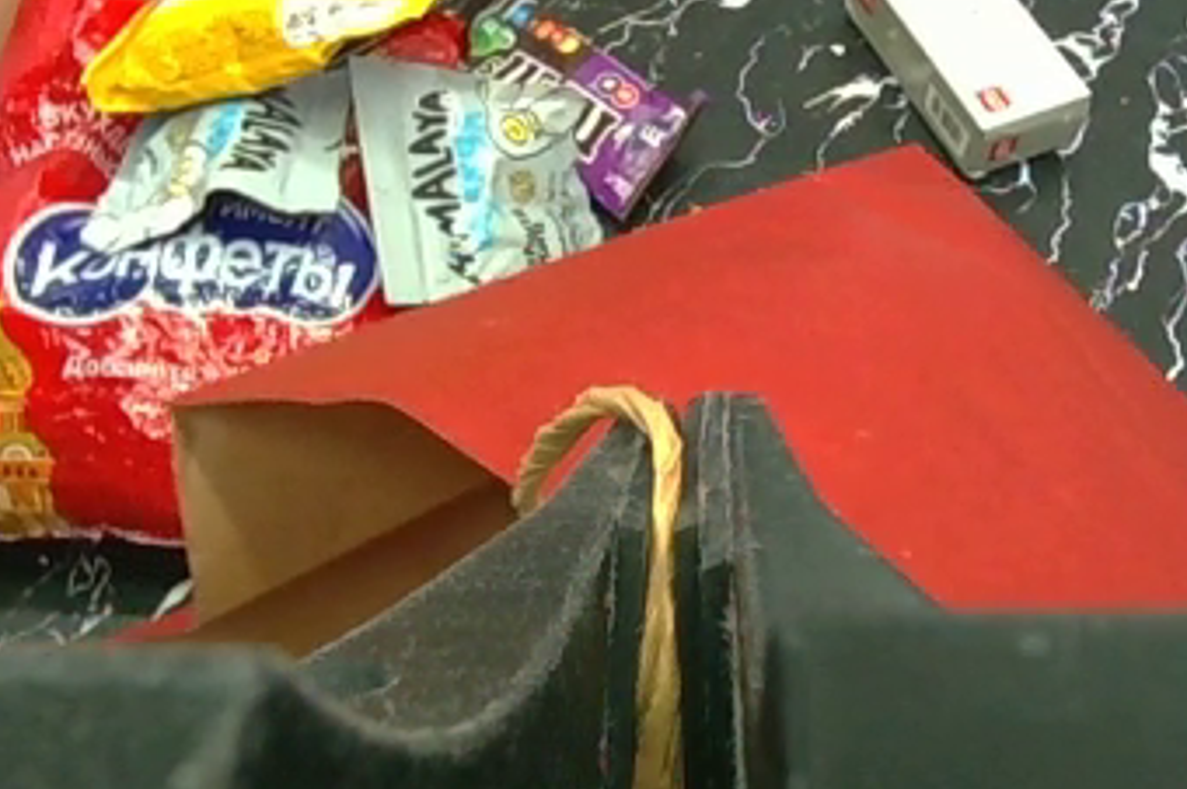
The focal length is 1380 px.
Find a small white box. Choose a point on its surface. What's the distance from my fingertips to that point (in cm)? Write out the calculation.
Where the fingertips would meet: pixel (685, 419), depth ≈ 14.9 cm
Small white box: pixel (1003, 96), depth ≈ 56.5 cm
Ahead = object depth − fingertip depth = 56.5 − 14.9 = 41.6 cm
Right of the fingertips ≈ 10.8 cm
Down from the fingertips ≈ -8.6 cm
Total distance = √(ahead² + right² + down²) = √(41.6² + 10.8² + (-8.6)²) = 43.8 cm
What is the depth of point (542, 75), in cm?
57.2
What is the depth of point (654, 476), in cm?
12.7
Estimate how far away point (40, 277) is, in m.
0.445
